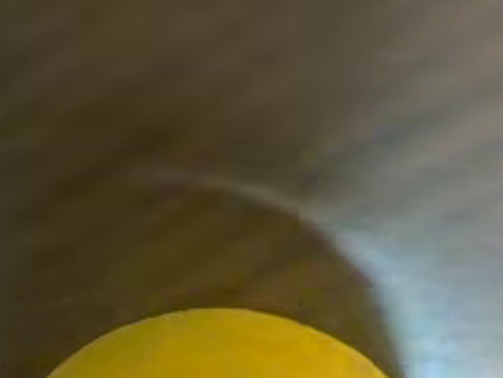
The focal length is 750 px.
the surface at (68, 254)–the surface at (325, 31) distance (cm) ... 3.4
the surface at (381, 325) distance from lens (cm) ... 8.9
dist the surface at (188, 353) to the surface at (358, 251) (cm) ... 2.2
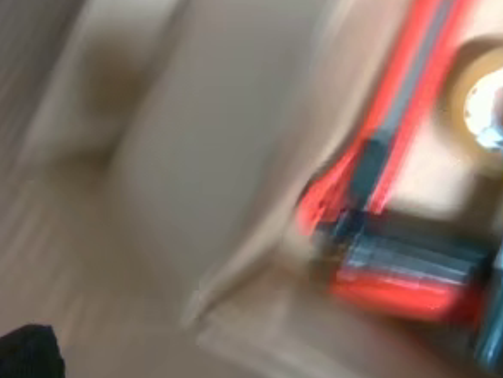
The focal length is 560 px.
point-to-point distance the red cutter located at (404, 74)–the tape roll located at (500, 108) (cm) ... 4.7
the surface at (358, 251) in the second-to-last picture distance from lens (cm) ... 8.6
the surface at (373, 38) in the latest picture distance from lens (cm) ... 24.2
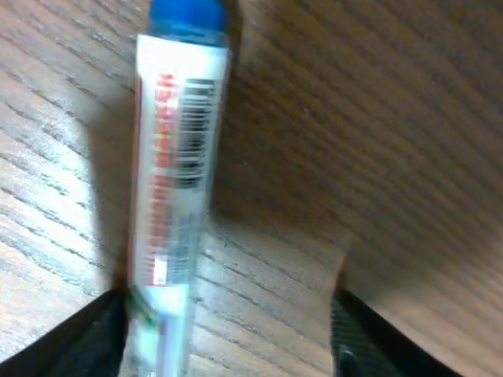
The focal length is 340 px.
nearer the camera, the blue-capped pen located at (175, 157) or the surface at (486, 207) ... blue-capped pen located at (175, 157)
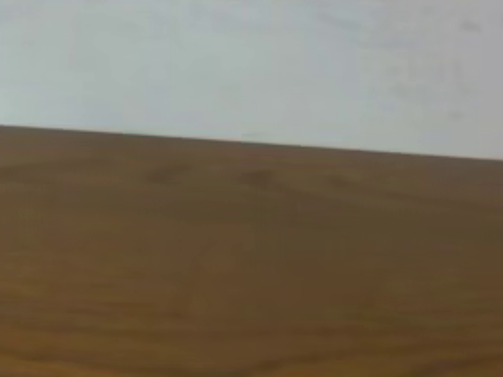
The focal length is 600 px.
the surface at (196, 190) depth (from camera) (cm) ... 52.4
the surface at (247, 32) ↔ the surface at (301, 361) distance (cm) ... 32.1
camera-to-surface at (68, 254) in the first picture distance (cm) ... 8.0
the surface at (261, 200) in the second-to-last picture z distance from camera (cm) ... 8.2
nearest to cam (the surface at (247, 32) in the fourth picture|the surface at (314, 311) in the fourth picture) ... surface at (314, 311) in the fourth picture
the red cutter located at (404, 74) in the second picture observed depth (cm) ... 25.4
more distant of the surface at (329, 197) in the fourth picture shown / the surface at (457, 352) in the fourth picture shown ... surface at (329, 197) in the fourth picture shown
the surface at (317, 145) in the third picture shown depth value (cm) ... 7.8
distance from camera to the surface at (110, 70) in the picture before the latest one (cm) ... 6.7
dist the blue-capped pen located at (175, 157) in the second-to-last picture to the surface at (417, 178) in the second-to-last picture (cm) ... 5.7
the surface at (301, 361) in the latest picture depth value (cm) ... 35.9
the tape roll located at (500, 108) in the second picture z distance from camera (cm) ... 24.3
